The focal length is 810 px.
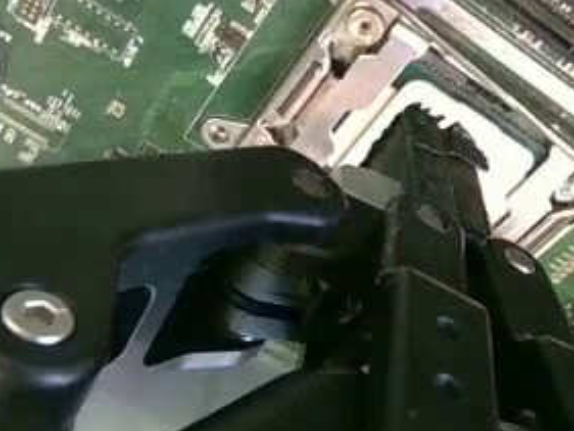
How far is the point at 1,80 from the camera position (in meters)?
0.22

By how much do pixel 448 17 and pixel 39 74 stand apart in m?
0.11

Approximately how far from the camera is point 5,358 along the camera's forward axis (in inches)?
2.67

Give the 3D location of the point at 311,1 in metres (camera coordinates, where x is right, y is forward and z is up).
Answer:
(0.006, 0.188, 0.050)

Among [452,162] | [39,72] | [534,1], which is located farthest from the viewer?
[39,72]

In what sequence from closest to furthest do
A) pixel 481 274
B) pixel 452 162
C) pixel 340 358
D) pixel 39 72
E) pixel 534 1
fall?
1. pixel 340 358
2. pixel 481 274
3. pixel 452 162
4. pixel 534 1
5. pixel 39 72

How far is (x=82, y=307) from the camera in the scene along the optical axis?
0.08 metres

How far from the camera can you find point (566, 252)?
0.22 metres

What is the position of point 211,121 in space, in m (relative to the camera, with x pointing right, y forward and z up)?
(-0.019, 0.213, 0.024)

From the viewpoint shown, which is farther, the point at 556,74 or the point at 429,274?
the point at 556,74

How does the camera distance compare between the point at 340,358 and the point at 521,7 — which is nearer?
the point at 340,358

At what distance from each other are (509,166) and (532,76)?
0.076 feet

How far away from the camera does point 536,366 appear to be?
0.10 meters

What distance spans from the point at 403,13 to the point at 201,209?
0.337 feet

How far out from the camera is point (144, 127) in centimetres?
21.9

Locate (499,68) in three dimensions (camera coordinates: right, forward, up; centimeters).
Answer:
(5.0, 18.6, 3.4)

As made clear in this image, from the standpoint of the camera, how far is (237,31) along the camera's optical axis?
196 millimetres

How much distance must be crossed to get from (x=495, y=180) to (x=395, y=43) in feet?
0.15

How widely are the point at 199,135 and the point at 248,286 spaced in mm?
116

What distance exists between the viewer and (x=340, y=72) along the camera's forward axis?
193 millimetres

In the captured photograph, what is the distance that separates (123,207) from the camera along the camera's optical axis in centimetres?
9.1

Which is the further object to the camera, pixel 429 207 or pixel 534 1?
pixel 534 1
